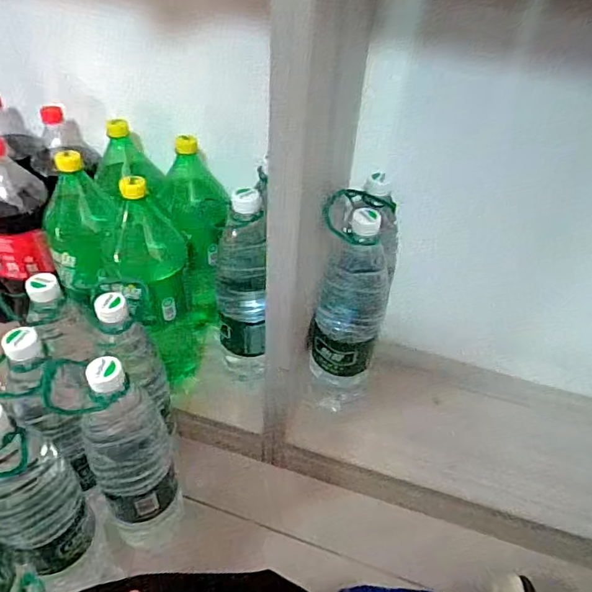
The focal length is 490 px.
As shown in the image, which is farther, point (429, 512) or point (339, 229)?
point (429, 512)

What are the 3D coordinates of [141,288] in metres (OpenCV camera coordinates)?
(-0.187, -0.009, 0.598)

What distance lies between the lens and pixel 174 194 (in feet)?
2.220

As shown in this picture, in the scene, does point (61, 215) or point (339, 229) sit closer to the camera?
point (339, 229)

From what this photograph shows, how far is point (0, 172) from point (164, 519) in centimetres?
49.7

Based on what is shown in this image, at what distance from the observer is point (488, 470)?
0.735m

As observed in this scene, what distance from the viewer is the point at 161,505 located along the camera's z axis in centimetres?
58.4

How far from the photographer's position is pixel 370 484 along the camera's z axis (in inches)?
27.16

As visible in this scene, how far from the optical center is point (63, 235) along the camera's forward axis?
62.5 cm

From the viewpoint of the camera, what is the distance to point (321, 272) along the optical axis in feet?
1.904

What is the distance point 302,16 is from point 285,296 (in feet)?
0.831

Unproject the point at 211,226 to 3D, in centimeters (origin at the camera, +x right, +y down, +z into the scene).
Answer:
(-11.8, -9.8, 69.4)

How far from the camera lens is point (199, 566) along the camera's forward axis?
0.659 metres

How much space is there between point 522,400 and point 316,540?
406mm

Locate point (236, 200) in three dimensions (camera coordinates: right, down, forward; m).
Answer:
(-0.068, -0.108, 0.558)

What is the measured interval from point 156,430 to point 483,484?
1.590 ft

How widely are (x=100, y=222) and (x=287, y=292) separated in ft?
0.945

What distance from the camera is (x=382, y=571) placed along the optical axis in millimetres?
666

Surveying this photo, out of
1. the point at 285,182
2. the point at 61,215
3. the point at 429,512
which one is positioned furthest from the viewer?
the point at 429,512

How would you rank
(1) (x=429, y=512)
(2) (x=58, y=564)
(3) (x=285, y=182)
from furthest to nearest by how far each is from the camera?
(1) (x=429, y=512), (2) (x=58, y=564), (3) (x=285, y=182)

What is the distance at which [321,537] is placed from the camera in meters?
0.691

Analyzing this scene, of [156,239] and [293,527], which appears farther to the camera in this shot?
[293,527]

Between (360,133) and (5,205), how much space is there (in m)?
0.466
